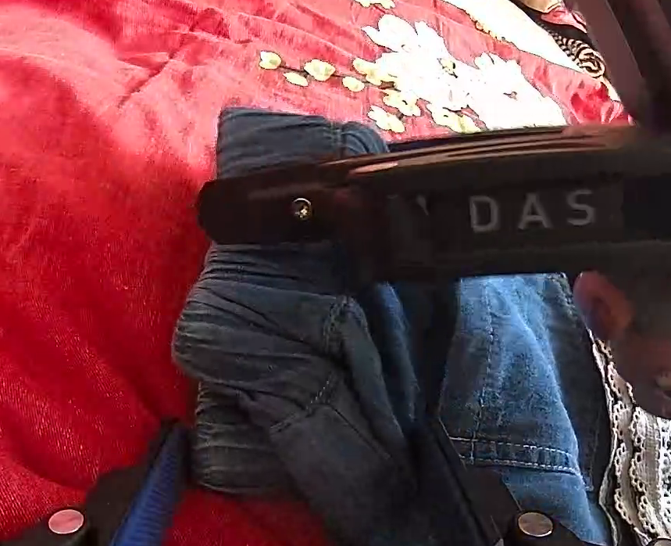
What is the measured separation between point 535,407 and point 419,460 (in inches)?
2.11

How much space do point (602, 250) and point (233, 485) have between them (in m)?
0.091

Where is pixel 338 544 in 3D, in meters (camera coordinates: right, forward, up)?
(0.002, 0.104, -0.066)

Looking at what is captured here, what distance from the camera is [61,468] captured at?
3.63 inches

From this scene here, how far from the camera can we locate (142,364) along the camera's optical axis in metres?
0.118

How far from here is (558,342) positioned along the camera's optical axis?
190 millimetres

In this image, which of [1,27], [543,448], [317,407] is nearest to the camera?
[317,407]

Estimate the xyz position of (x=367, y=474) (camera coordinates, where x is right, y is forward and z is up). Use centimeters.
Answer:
(0.7, 9.6, -4.3)

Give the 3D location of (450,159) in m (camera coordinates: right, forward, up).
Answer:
(0.018, 0.073, 0.018)

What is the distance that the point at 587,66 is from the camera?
4.875 feet

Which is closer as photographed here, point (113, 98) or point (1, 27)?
point (113, 98)

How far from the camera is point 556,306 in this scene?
19.9 centimetres

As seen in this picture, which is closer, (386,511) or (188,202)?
(386,511)

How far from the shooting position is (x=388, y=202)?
7.8cm

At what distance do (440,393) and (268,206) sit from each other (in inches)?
2.58

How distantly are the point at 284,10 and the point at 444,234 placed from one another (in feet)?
0.967

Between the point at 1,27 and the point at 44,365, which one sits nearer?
the point at 44,365

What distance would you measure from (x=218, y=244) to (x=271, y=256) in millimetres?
12

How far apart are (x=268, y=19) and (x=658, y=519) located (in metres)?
0.349

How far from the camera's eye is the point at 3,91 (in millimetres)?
155

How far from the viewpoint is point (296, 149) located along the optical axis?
4.86 inches

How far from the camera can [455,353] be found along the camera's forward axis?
12.5 centimetres

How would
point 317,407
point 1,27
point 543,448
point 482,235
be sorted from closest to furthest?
point 482,235 → point 317,407 → point 543,448 → point 1,27
